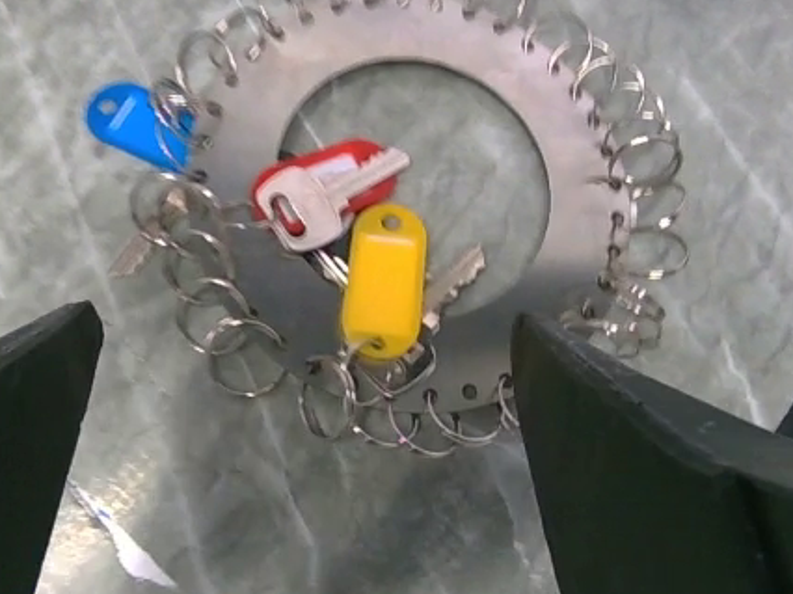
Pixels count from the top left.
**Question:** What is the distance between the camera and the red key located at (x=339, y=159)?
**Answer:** 22.8 cm.

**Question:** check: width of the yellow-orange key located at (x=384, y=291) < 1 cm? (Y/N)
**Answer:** N.

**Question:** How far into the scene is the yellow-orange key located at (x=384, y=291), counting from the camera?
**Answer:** 20.7 cm.

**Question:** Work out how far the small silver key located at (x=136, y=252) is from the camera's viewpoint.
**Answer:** 21.9 cm.

